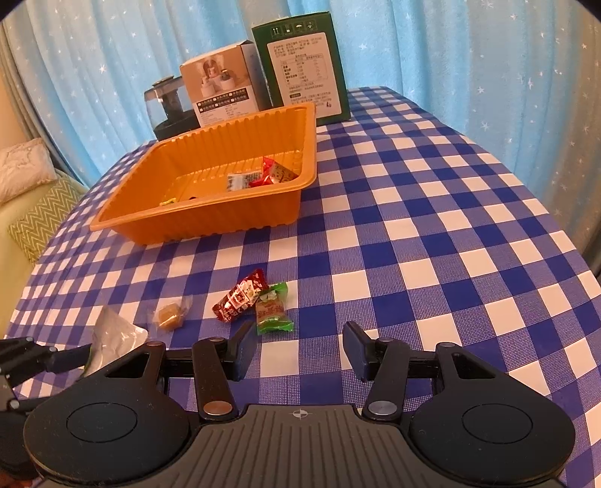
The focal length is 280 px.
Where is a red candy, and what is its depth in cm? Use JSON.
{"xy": [240, 300], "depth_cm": 21.4}
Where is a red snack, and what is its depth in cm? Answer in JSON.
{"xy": [272, 173], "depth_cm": 29.6}
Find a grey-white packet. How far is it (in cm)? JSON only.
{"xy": [242, 180], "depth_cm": 32.4}
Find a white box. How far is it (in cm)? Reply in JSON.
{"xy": [220, 88], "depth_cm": 46.5}
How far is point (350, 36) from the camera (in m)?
0.536
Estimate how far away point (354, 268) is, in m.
0.231
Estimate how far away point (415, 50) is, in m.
0.564
